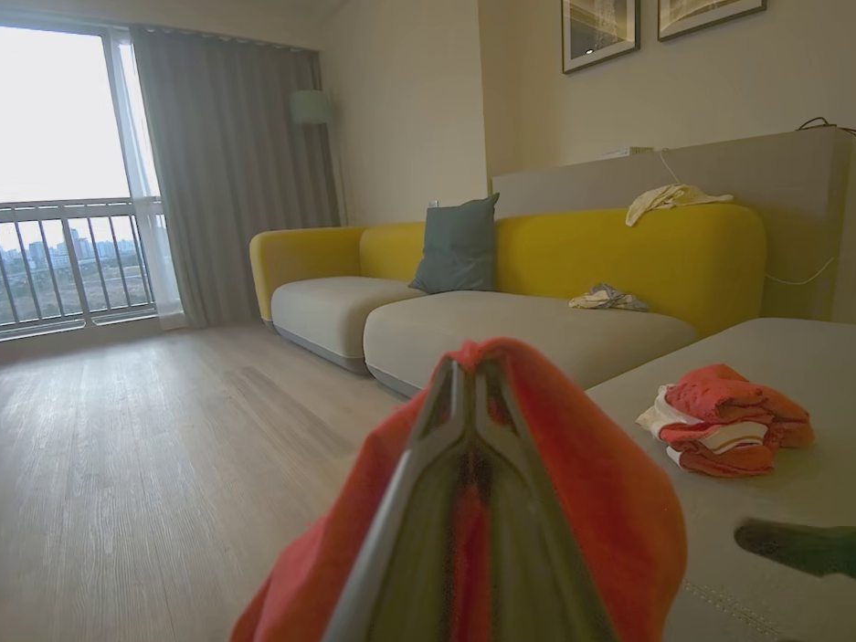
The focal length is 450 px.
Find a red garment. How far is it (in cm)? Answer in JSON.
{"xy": [715, 395], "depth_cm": 48.2}
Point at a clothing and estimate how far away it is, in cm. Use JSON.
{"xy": [674, 194], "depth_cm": 147.2}
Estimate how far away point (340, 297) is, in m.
1.972
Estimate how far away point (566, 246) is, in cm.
166.2
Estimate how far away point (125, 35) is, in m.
2.653
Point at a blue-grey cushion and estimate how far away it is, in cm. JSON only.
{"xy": [455, 268], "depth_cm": 194.4}
